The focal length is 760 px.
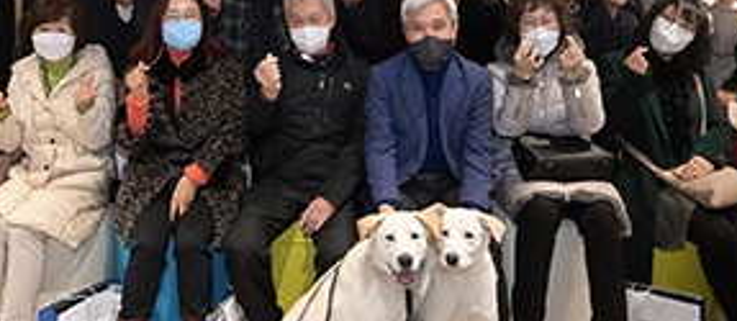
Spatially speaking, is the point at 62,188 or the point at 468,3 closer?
the point at 62,188

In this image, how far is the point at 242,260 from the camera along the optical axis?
2718 millimetres

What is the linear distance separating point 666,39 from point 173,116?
6.62 ft

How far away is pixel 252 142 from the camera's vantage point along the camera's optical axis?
10.3ft

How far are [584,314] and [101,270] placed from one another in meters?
1.97

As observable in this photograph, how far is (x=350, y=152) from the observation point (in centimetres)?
297

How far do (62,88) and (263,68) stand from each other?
83 centimetres

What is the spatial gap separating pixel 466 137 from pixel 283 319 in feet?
3.28

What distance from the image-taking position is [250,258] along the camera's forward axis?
8.93 ft

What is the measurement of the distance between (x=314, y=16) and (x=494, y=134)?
2.91ft

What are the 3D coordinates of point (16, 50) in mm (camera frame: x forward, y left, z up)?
(3304, 1584, 496)

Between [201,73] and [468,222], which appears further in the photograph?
[201,73]

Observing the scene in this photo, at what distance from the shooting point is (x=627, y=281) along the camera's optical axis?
10.6ft

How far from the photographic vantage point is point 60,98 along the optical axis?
9.63 ft

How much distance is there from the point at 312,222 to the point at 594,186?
110cm

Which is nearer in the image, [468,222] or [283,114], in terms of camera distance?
[468,222]

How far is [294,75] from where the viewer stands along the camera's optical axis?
2957 mm

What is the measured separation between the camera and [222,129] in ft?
9.72

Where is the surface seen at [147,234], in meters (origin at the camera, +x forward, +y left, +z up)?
(2.78, 0.82, -0.27)

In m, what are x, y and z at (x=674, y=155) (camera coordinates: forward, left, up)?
(3.25, -1.25, 0.03)

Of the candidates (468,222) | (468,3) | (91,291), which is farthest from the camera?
(468,3)

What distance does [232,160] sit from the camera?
2995mm

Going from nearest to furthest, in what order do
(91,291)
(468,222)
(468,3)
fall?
(468,222) < (91,291) < (468,3)
